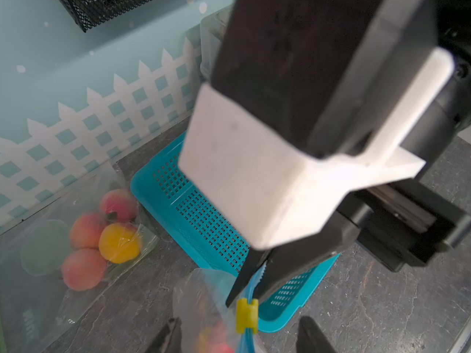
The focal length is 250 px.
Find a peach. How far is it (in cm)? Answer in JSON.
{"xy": [84, 268], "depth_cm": 43.5}
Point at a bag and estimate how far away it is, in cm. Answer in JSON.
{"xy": [81, 242], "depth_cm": 46.1}
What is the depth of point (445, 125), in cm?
10.9
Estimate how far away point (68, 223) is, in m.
0.531
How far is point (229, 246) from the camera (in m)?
0.498
